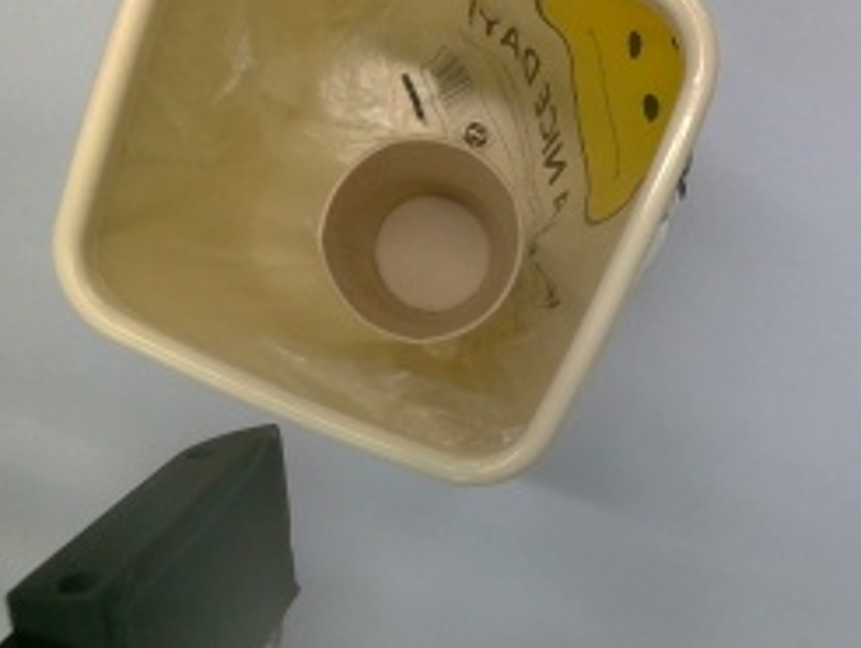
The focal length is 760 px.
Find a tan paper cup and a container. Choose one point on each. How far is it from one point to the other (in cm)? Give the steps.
Tan paper cup: pixel (421, 218), depth ≈ 34.8 cm
Container: pixel (257, 89), depth ≈ 28.5 cm
Gap in the image plane ≈ 6.2 cm
Depth gap = 34.8 - 28.5 = 6.3 cm
Total distance = √(gap in the image plane² + depth gap²) = √(6.2² + 6.3²) = 8.8 cm
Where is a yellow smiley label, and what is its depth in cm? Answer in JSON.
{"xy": [600, 54], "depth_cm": 25.0}
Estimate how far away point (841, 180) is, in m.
0.358
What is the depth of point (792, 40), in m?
0.344
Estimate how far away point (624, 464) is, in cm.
38.6
